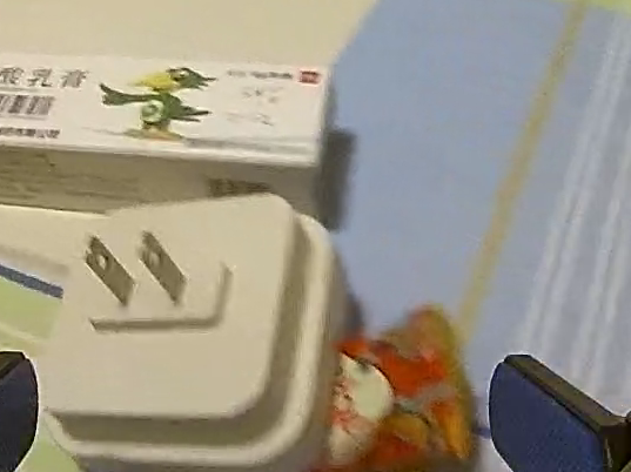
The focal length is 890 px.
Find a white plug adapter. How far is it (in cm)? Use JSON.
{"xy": [201, 344], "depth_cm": 17.5}
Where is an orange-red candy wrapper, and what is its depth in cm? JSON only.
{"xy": [401, 409], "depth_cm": 18.3}
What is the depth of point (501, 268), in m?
0.225
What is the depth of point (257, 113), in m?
0.236
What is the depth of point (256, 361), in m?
0.170
